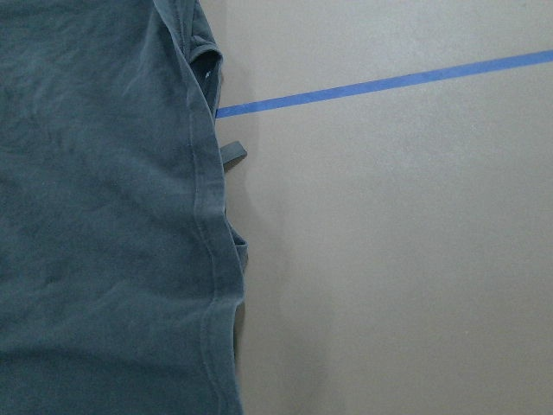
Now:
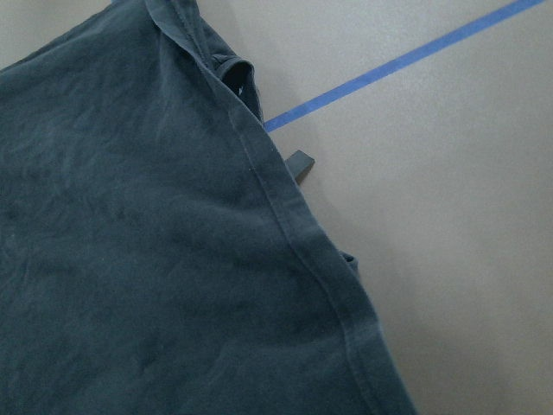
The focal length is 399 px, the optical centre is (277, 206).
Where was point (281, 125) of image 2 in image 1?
[230, 115]
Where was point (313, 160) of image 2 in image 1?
[245, 152]
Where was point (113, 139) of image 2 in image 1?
[86, 83]
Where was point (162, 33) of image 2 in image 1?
[153, 3]
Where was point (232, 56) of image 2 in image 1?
[209, 42]
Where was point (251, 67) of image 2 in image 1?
[221, 57]
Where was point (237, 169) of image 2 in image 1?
[178, 141]
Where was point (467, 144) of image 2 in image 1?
[369, 177]
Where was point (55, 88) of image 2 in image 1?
[52, 22]
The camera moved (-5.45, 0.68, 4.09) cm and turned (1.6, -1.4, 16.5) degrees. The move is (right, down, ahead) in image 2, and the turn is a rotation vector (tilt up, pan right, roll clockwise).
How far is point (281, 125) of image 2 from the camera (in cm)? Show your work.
Same point in image 1: (230, 115)
Lens distortion: small
Without the rotation = (230, 115) rotated by (-1.6, 1.4, -16.5) degrees = (218, 142)
Parallax in x = 218 − 281 = -63 px
Pixels from centre = 218 − 277 = -59 px
Depth = (focal length × move right − pixels from centre × move ahead) / parallax = (399 × (-5.45) − (-59) × 4.09) / (-63) = (-2174.55 − (-241.31)) / (-63) = -1933.24 / (-63) = 30.7 cm
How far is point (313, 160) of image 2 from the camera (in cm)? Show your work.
Same point in image 1: (245, 152)
Lens distortion: small
Without the rotation = (245, 152) rotated by (-1.6, 1.4, -16.5) degrees = (242, 173)
Parallax in x = 242 − 313 = -71 px
Pixels from centre = 242 − 277 = -35 px
Depth = (focal length × move right − pixels from centre × move ahead) / parallax = (399 × (-5.45) − (-35) × 4.09) / (-71) = (-2174.55 − (-143.15)) / (-71) = -2031.4 / (-71) = 28.6 cm
